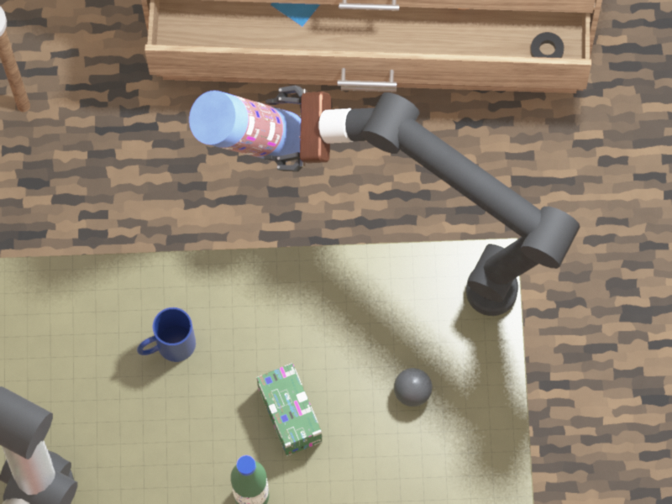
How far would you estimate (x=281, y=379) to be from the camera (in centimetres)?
461.7

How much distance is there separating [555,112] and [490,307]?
112.8cm

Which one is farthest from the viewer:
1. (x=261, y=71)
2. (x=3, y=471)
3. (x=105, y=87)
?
(x=105, y=87)

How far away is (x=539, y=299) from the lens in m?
5.609

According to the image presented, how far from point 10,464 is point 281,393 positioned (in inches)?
21.38

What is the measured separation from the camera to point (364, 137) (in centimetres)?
442.7

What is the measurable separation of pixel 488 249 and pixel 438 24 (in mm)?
964

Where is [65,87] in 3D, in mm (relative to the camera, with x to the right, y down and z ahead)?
(-575, -349, 5763)

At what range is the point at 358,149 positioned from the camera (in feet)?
18.746

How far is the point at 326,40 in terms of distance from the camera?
17.918 ft

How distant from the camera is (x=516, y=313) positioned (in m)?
4.726

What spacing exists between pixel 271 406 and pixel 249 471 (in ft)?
0.714

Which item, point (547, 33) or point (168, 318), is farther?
point (547, 33)

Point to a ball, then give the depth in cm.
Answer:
[412, 387], 462.0 cm

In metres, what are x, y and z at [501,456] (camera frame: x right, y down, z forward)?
(0.283, 0.351, 4.649)

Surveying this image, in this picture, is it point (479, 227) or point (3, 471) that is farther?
point (479, 227)

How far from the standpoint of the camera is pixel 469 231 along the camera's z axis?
5656 millimetres

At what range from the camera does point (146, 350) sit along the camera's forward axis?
4676mm
